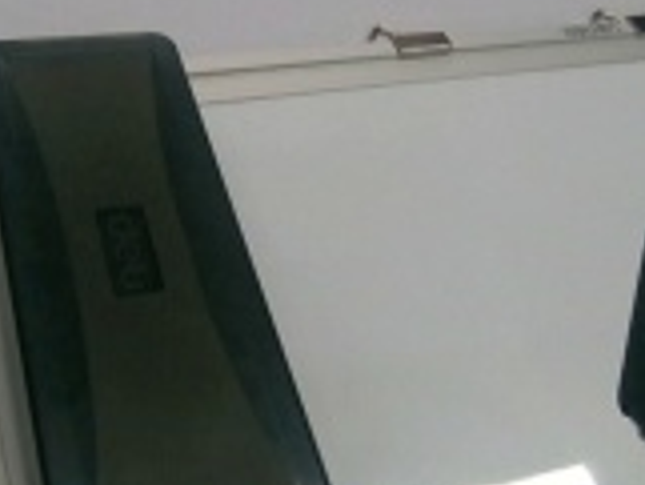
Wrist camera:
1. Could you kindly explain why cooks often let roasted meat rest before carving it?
Resting helps the meat keep more of its juices when it is cut.
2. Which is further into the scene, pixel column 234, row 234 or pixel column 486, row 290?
pixel column 486, row 290
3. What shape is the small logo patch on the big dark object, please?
A rectangle
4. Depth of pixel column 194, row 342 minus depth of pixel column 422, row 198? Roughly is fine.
-81 millimeters
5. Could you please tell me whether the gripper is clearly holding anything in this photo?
No, the gripper can't clearly be seen holding anything.
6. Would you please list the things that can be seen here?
There is a large dark object with a logo patch, a white surface with a pale edge strip, small metal clip-like pieces along the top, and a dark shape at the right edge.
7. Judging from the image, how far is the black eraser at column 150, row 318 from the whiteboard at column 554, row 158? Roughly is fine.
149 millimeters
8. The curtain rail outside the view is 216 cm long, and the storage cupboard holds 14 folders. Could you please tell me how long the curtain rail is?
216 cm
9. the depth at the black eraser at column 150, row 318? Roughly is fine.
162 millimeters
